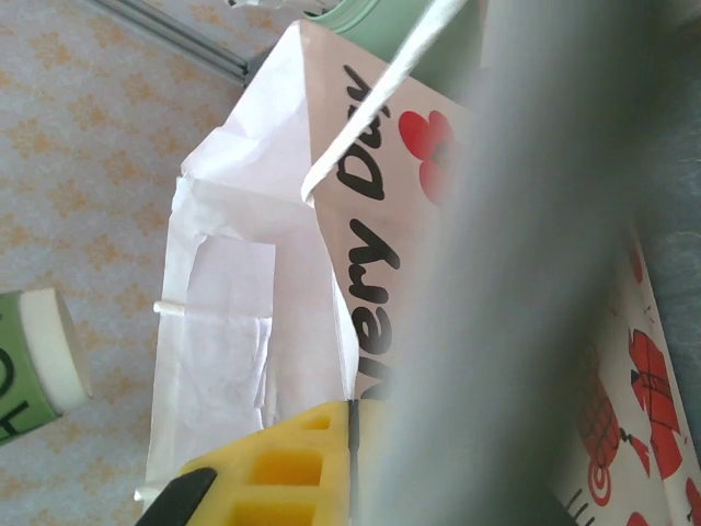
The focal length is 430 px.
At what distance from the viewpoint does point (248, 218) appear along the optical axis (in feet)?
0.757

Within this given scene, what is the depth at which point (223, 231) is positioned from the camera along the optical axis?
0.770 ft

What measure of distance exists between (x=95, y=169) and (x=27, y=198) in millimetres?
104

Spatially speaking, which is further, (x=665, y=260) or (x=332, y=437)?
(x=665, y=260)

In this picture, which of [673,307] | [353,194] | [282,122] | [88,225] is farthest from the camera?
[88,225]

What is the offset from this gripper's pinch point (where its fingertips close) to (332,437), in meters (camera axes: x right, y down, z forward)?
(-0.004, -0.005, -0.021)

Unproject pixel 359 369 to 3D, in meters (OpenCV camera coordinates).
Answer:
(0.001, 0.028, 0.110)

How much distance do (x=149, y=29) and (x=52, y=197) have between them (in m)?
0.332

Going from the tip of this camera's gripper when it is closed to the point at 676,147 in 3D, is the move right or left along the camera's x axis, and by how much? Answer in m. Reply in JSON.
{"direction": "right", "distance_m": 0.217}

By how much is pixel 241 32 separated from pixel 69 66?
0.279 meters

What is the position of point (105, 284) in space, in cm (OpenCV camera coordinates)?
(-40.8, 4.1, 69.5)

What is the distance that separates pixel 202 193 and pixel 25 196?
57.4cm

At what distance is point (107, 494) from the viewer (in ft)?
2.291

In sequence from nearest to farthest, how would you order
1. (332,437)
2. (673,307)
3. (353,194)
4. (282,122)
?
1. (332,437)
2. (353,194)
3. (282,122)
4. (673,307)

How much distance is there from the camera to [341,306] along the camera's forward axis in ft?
0.376

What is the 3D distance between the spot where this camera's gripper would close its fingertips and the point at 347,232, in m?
0.053

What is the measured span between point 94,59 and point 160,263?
0.345 metres

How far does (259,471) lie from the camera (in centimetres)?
6.6

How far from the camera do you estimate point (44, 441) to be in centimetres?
63.8

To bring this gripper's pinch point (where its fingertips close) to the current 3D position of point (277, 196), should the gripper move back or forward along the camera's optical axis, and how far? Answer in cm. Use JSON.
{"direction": "forward", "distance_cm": 12.4}

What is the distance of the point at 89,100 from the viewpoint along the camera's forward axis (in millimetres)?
677

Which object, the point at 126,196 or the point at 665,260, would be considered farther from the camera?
the point at 126,196

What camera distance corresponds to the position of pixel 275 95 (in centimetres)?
15.4

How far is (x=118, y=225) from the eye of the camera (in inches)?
27.92

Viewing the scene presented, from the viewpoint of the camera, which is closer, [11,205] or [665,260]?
[665,260]

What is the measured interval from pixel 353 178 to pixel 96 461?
780 millimetres

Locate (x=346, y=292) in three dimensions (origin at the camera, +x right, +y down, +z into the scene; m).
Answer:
(-0.002, 0.009, 0.116)
